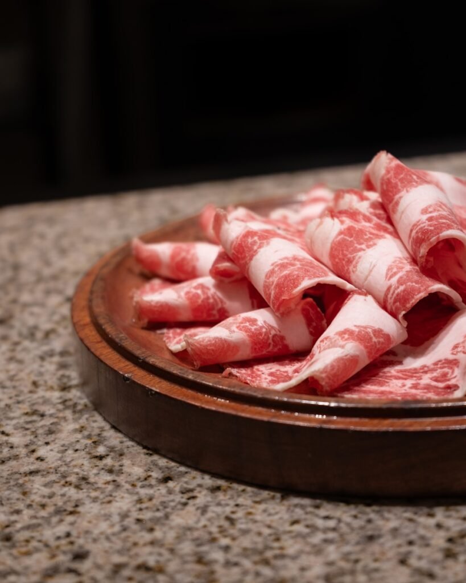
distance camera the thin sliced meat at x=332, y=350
It's 64 centimetres away.
